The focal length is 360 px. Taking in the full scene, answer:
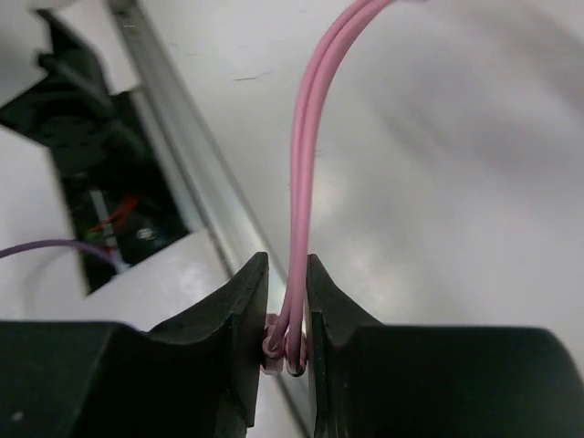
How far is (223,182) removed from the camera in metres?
0.350

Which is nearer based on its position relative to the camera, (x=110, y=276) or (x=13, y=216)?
(x=110, y=276)

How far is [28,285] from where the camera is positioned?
344 millimetres

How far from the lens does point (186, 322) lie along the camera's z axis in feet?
0.255

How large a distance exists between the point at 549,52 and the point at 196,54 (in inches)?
14.55

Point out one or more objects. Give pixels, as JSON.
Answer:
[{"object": "cord", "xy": [305, 183]}]

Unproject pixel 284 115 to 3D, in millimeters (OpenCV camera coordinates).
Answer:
(-16, -103, 365)

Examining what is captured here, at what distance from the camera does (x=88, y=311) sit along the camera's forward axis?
1.059ft

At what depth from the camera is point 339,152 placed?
13.33 inches

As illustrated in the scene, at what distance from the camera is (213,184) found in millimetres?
351

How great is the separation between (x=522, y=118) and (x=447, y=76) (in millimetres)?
79

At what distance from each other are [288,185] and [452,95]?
7.01 inches

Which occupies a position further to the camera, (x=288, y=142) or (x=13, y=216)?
(x=13, y=216)

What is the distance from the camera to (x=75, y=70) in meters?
0.247

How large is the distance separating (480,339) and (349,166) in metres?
0.306

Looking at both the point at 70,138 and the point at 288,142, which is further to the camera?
the point at 288,142

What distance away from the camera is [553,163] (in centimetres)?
30.0

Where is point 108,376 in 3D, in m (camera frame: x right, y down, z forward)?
(-0.017, 0.014, 0.031)
